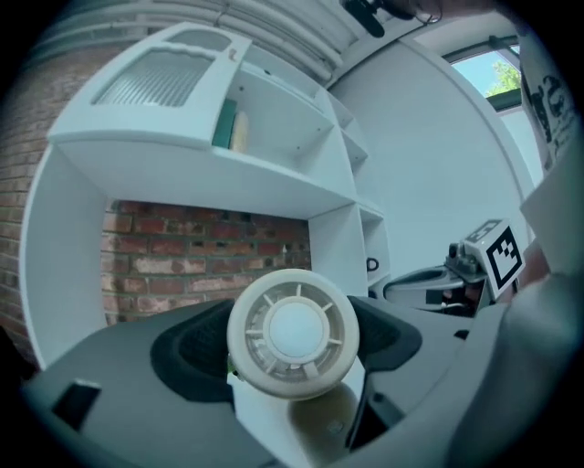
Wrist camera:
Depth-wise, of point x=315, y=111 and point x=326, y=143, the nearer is point x=315, y=111.
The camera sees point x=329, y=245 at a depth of 50.3 cm.
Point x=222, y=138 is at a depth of 26.3 cm.
